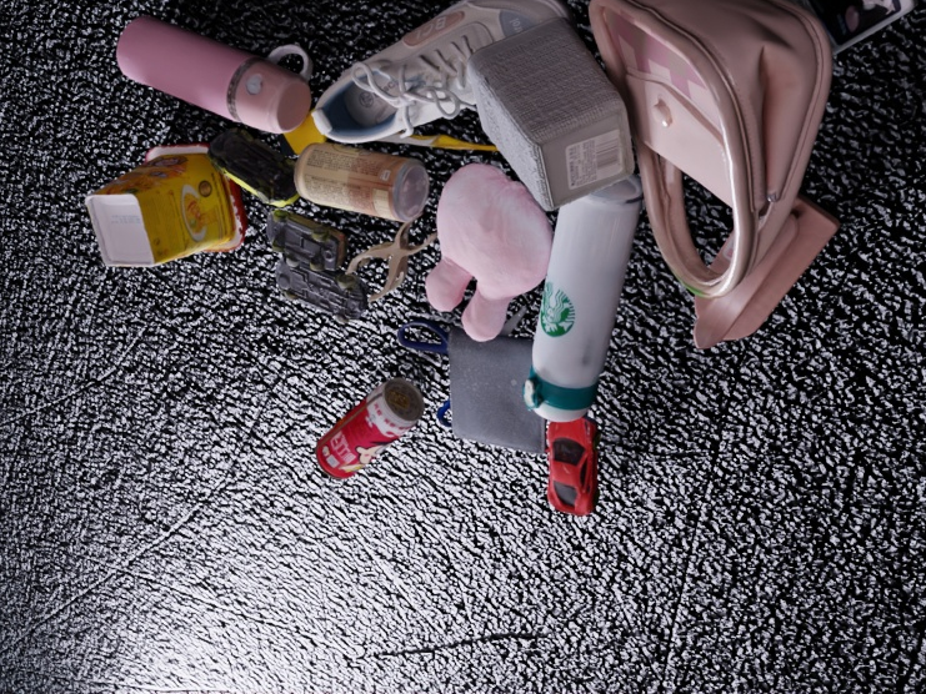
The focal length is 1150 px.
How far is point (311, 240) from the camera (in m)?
1.112
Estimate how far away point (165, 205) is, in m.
1.096
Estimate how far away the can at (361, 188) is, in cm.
105.3
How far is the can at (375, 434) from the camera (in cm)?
116.6
